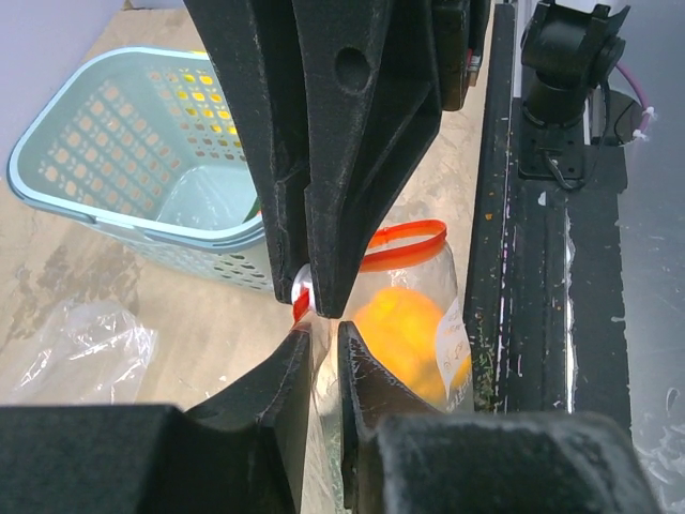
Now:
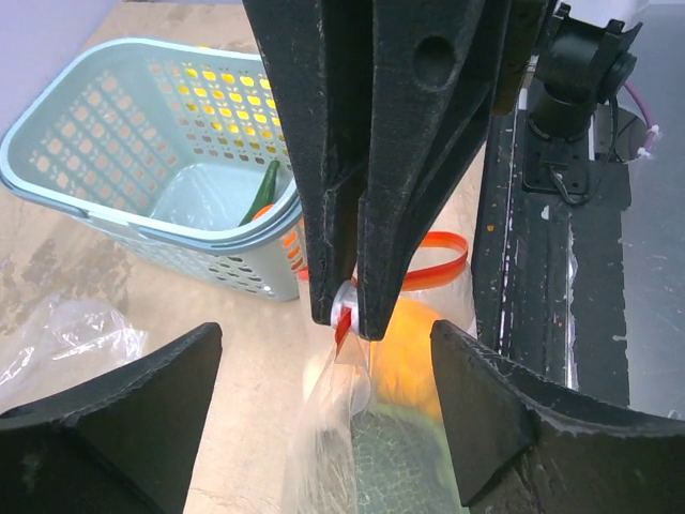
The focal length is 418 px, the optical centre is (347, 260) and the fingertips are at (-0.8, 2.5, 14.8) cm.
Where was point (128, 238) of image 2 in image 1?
[136, 241]
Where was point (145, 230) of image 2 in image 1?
[150, 233]
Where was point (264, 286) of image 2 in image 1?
[268, 282]
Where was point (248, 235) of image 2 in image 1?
[248, 232]
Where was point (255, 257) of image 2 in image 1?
[256, 254]
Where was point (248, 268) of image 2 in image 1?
[251, 265]
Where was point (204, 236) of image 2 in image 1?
[207, 235]
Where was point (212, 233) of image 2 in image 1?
[214, 233]
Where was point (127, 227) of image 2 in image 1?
[134, 230]
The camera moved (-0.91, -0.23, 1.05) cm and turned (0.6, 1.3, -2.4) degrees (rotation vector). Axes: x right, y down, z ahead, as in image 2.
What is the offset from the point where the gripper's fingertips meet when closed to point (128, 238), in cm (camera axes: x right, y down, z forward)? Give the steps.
Same point in image 1: (136, 241)
Lens distortion: small
With the camera's turn undone = (136, 241) rotated by (-0.6, -1.3, 2.4) degrees = (125, 236)
Disparity in x = 125 - 128 = -3 px, too small to triangulate
Depth by eye ~ 33.6 cm
Right of the camera ~ -17.8 cm
Down from the camera ~ -1.8 cm
Offset = (right, down, depth) - fingertips = (-17.8, -1.8, 33.6) - (-0.8, 2.5, 14.8) = (-17.0, -4.3, 18.8) cm
If I closed now, would that point be between the fingertips? no
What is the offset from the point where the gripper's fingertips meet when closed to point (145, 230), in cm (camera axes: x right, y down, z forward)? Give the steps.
Same point in image 1: (150, 233)
Lens distortion: small
With the camera's turn undone = (150, 233) rotated by (-0.6, -1.3, 2.4) degrees = (140, 229)
Disparity in x = 140 - 145 = -5 px, too small to triangulate
Depth by eye ~ 30.6 cm
Right of the camera ~ -15.0 cm
Down from the camera ~ -2.2 cm
Offset = (right, down, depth) - fingertips = (-15.0, -2.2, 30.6) - (-0.8, 2.5, 14.8) = (-14.2, -4.7, 15.8) cm
If I closed now, would that point be between the fingertips? no
